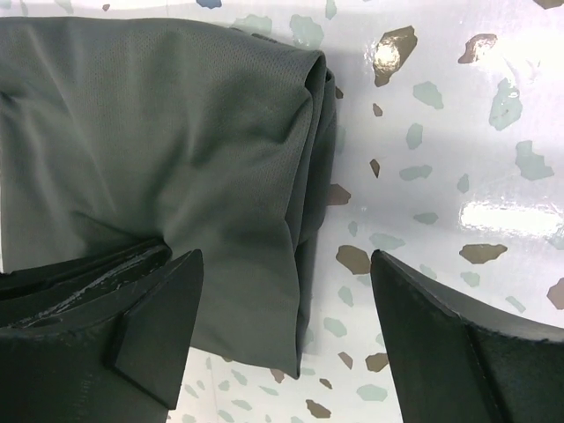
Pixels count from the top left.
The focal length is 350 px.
<question>Work out how far pixel x=335, y=18 is from the camera's viewpoint.
(a) 64 mm
(b) 223 mm
(c) 97 mm
(d) 147 mm</question>
<answer>(d)</answer>
<question>From this vantage point, how far off is pixel x=503, y=133?
(a) 142 mm
(b) 65 mm</question>
<answer>(a)</answer>
<question>Give me the depth of pixel x=163, y=131.
(a) 260 mm
(b) 171 mm</question>
<answer>(b)</answer>
<question>distance camera pixel x=345, y=245
(a) 296 mm
(b) 187 mm
(c) 466 mm</question>
<answer>(b)</answer>
<question>Is pixel x=119, y=152 less than 90 mm out from the lens?
(a) Yes
(b) No</question>
<answer>(b)</answer>
<question>Report the point-to-point distance between pixel x=335, y=18 and pixel x=163, y=131.
(a) 95 mm
(b) 172 mm</question>
<answer>(a)</answer>
<question>Not the pixel distance, the real one: how far is pixel x=386, y=218 from pixel x=345, y=245?
(a) 43 mm
(b) 27 mm</question>
<answer>(b)</answer>
<question>Compared to pixel x=252, y=84, how much farther from the lens is pixel x=386, y=218?
(a) 19 mm
(b) 12 mm
(c) 30 mm</question>
<answer>(c)</answer>
